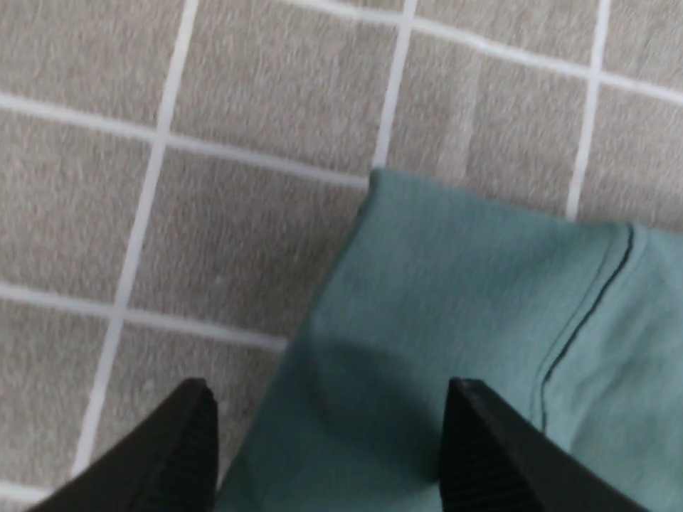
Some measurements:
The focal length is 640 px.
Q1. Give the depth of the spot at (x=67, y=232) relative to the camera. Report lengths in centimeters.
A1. 13.4 centimeters

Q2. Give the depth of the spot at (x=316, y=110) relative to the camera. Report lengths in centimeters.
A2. 14.7 centimeters

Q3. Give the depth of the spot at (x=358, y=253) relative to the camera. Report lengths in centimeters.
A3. 13.3 centimeters

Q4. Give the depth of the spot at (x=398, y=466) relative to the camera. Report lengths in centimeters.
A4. 12.4 centimeters

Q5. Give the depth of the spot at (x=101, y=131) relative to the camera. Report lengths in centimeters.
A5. 13.8 centimeters

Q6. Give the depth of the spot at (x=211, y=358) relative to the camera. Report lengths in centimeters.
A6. 13.6 centimeters

